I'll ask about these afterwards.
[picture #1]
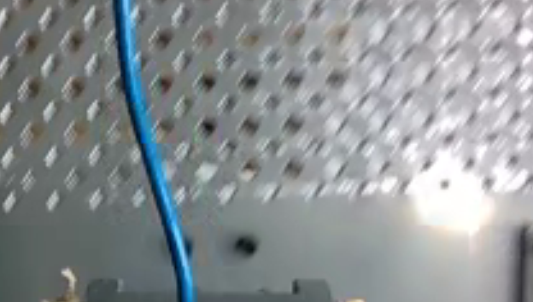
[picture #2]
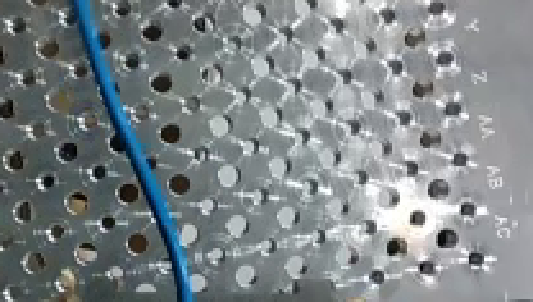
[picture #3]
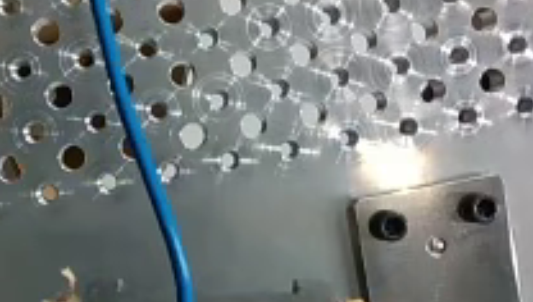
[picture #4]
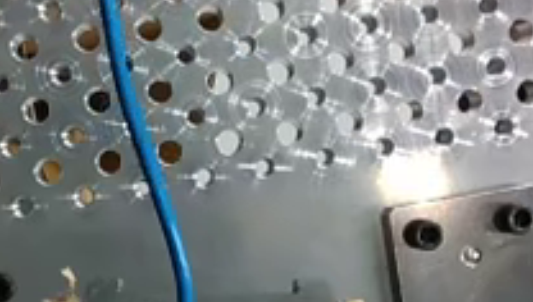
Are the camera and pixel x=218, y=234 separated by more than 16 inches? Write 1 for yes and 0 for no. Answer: 0
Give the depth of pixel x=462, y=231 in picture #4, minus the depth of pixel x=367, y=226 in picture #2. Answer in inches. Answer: -1.9
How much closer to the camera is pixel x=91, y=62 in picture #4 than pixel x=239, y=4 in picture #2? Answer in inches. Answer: 2.2
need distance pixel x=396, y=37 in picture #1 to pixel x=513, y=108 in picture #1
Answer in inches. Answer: 2.5
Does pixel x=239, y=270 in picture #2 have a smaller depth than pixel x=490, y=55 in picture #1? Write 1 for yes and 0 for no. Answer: 1
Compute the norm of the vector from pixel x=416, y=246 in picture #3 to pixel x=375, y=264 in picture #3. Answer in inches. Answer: 0.6
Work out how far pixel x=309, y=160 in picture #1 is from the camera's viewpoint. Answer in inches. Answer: 14.3
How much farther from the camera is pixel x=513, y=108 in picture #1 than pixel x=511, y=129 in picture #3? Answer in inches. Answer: 4.1
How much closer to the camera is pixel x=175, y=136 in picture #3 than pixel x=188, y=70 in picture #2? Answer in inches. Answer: 1.9
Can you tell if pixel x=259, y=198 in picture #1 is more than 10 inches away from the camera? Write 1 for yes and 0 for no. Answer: 1
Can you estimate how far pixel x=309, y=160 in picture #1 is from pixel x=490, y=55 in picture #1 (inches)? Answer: 3.8
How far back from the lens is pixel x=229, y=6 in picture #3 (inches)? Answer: 10.0
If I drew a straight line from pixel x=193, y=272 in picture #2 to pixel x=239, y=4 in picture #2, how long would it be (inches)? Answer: 4.1
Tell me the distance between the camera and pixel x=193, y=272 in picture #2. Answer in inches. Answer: 11.6
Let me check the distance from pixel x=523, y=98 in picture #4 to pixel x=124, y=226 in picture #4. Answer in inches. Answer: 5.5
